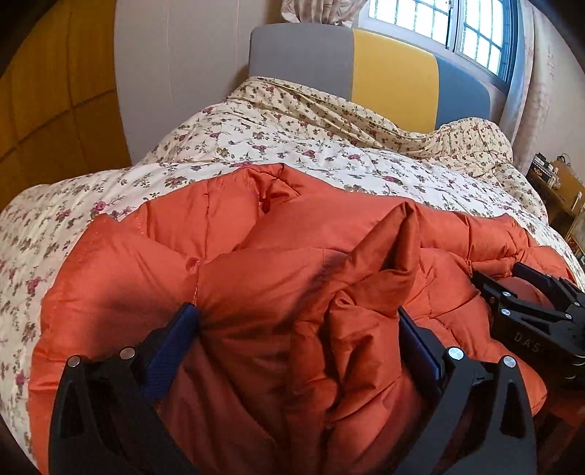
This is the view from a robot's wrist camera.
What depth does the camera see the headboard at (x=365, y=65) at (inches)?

~24.0 in

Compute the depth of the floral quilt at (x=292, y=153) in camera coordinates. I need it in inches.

~17.1 in

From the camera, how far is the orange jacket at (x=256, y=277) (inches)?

~3.9 in

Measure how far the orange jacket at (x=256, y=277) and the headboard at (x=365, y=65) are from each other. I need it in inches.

~35.3 in

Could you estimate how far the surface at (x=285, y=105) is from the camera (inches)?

~27.1 in

